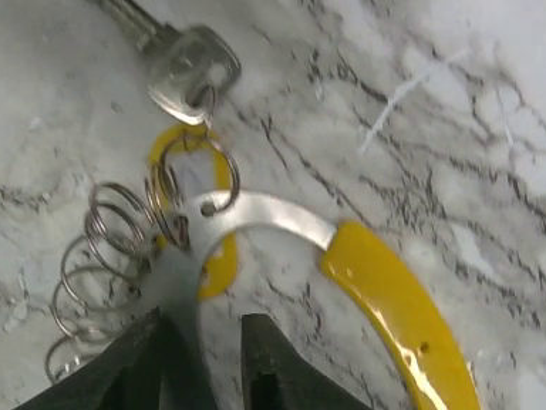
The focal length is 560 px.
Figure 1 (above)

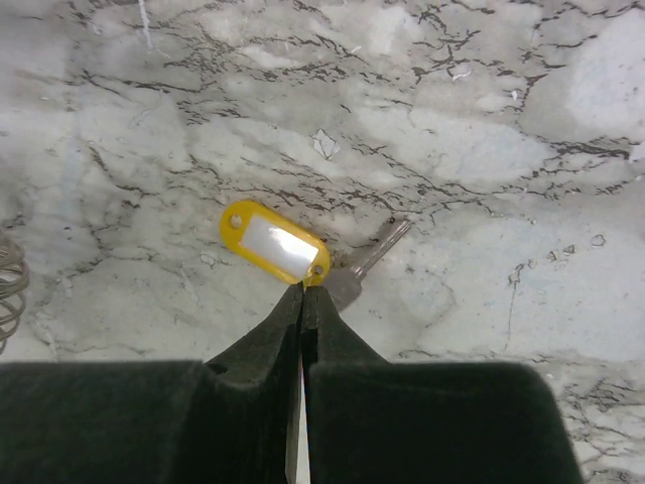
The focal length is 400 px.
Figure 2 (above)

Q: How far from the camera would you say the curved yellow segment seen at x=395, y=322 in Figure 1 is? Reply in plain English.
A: It's about 16.0 cm away.
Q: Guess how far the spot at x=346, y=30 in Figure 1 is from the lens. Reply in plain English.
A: It's 15.9 cm away.
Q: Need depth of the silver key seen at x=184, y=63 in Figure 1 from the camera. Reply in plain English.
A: 15.7 cm.
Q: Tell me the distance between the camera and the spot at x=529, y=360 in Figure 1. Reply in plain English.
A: Roughly 16.3 cm from the viewpoint.
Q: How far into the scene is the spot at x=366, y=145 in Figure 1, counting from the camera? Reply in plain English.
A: I'd say 16.0 cm.
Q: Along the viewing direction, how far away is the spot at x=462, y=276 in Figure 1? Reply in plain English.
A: 16.1 cm, roughly.
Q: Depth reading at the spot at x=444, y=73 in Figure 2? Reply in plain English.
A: It's about 14.4 cm away.
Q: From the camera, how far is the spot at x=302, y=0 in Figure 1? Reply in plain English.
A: Roughly 15.8 cm.
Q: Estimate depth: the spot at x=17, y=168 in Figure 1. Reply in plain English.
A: Estimated at 15.5 cm.
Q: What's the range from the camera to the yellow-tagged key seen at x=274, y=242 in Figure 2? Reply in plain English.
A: Depth: 16.1 cm.
